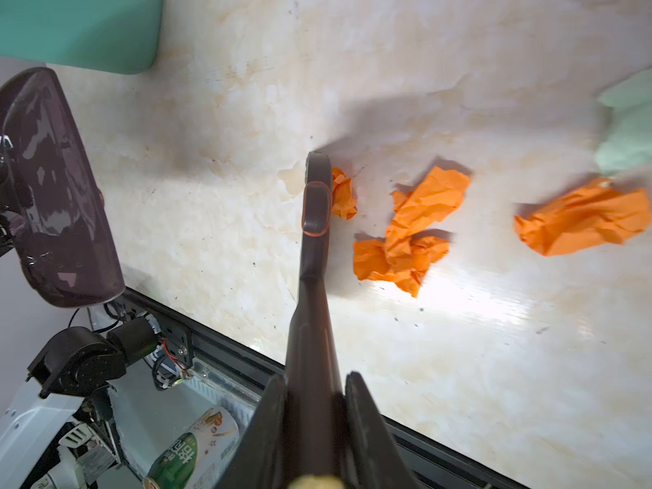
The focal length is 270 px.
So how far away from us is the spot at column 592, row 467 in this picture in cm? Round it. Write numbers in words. Twenty-one centimetres.
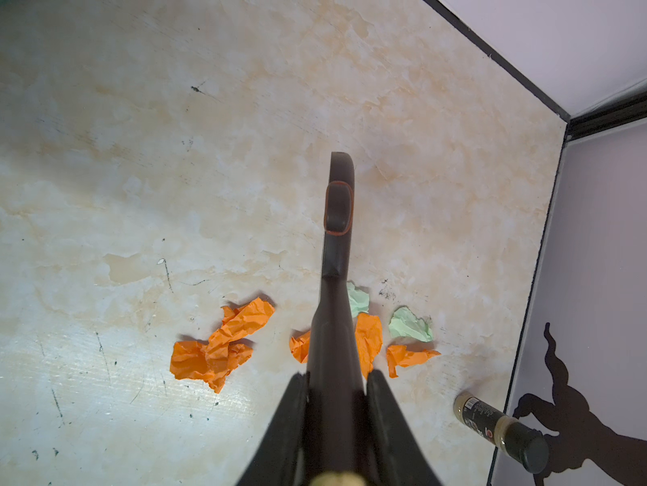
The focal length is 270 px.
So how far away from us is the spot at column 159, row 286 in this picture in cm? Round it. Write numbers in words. Twenty-nine centimetres.
